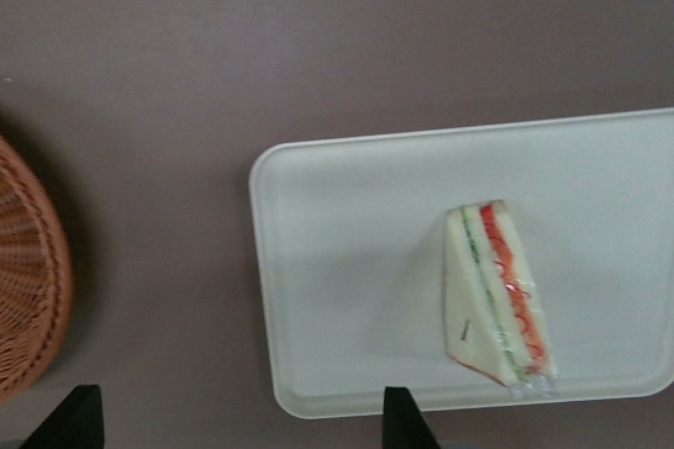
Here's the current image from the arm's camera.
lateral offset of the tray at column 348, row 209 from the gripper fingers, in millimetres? Right 70 millimetres
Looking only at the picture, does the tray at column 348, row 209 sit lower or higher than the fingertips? Higher
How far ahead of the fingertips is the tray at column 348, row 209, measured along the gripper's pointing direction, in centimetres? 25.6 centimetres
